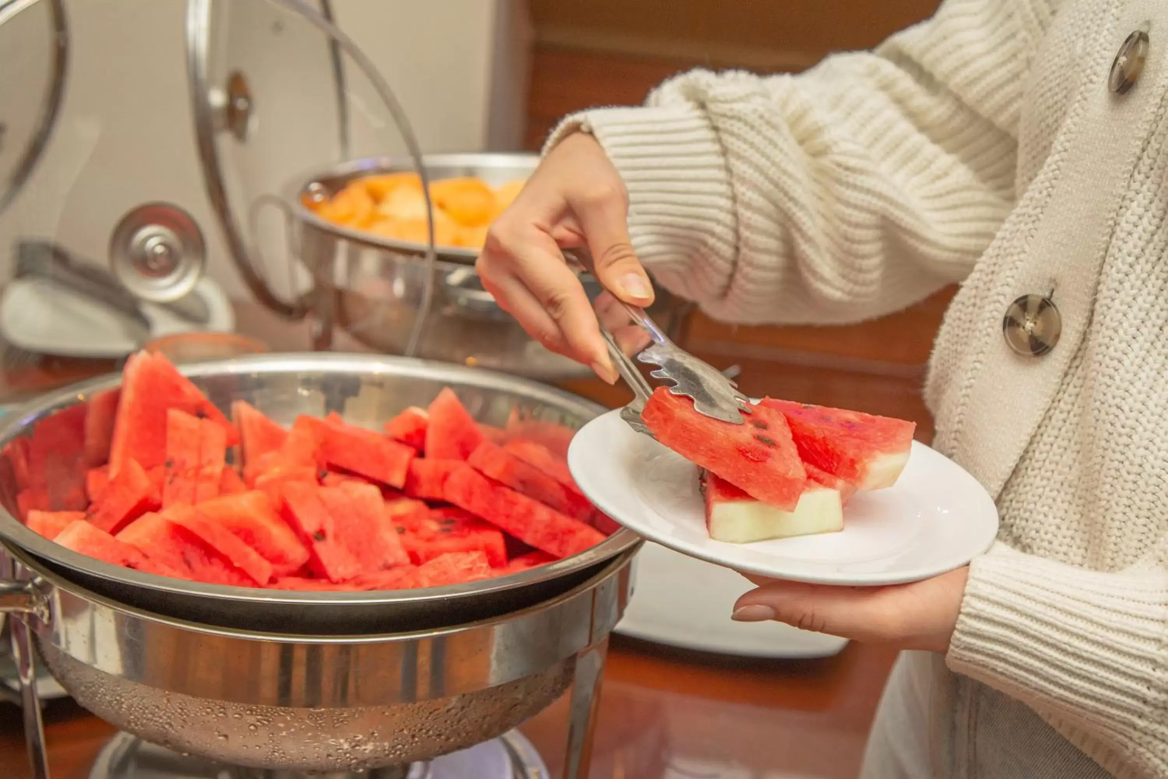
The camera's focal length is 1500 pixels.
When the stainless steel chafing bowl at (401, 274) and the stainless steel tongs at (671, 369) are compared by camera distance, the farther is the stainless steel chafing bowl.
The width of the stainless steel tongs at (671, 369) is 4.3 centimeters.
